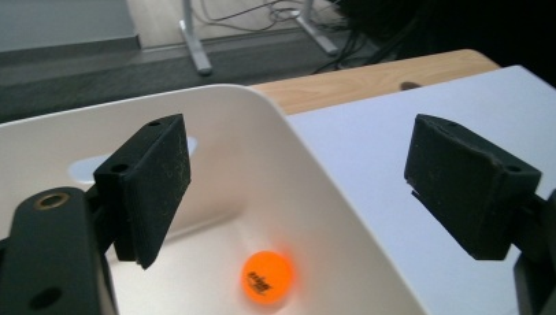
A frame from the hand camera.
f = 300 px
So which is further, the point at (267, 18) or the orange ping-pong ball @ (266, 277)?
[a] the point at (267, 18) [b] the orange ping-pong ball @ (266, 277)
a
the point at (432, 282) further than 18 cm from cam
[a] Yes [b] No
a
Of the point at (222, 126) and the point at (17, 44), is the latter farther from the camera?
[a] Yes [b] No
a
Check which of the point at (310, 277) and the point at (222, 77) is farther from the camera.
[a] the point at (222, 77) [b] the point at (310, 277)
a
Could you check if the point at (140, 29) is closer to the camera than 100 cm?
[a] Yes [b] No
b
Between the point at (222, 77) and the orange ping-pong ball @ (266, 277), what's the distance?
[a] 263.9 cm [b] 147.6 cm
b
